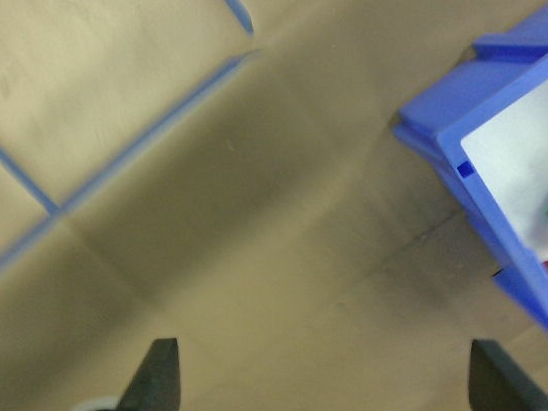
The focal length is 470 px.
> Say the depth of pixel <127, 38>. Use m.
~0.372 m
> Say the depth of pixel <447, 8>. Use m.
~0.372 m
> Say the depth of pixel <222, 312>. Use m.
~0.461 m
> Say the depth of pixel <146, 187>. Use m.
~0.416 m
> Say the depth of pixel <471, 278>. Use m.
~0.459 m
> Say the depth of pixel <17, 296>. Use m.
~0.448 m
